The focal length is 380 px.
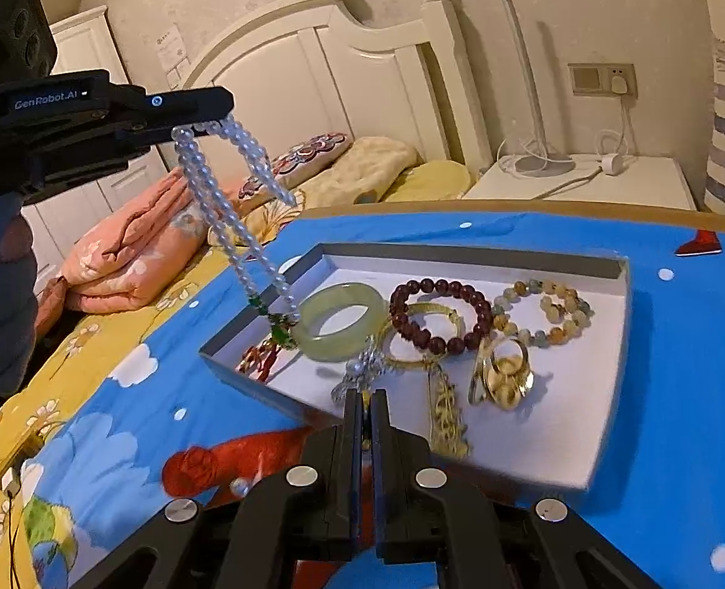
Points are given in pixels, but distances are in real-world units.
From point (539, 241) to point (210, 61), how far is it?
1.573 metres

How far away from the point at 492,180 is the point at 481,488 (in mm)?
844

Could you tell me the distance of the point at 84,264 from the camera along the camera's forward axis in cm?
102.7

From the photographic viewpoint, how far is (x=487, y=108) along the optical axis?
94.2cm

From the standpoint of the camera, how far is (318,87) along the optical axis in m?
1.153

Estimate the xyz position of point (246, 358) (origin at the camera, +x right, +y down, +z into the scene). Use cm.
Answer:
(-9.6, 5.3, 30.5)

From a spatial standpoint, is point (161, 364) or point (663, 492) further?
point (161, 364)

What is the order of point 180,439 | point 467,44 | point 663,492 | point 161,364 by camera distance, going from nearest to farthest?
point 663,492 < point 180,439 < point 161,364 < point 467,44

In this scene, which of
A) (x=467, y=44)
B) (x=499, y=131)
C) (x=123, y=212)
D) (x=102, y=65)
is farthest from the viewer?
(x=102, y=65)

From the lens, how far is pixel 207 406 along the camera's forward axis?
0.935ft

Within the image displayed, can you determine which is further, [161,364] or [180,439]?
[161,364]

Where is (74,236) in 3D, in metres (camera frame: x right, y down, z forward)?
(-1.648, -0.348, 1.722)

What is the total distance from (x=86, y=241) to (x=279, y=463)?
1.293 m

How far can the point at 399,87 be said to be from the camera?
1.003 metres

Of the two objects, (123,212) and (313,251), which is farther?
(123,212)

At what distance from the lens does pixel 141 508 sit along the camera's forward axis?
8.31 inches

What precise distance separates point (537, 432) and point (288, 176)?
939mm

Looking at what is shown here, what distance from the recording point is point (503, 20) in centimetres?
74.7

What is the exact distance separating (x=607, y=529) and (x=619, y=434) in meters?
0.054

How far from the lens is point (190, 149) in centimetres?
16.3

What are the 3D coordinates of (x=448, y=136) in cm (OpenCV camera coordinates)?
(25.2, -46.6, 104.2)

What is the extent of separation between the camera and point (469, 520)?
6.1 cm

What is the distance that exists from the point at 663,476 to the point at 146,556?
0.205m
